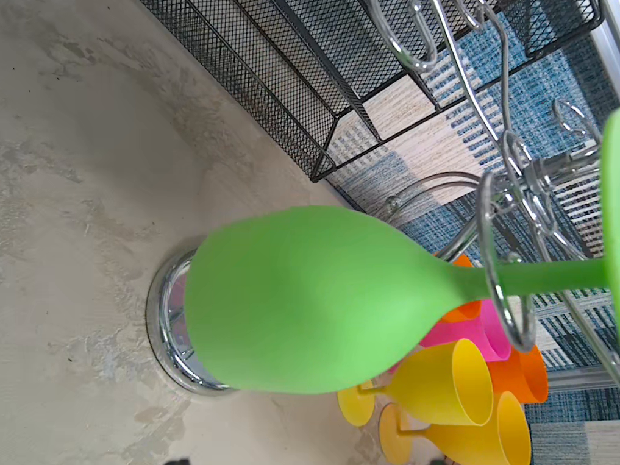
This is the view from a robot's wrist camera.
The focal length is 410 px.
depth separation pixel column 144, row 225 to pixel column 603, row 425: 16.4 inches
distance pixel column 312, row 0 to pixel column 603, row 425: 36.6 inches
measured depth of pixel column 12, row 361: 11.8 inches
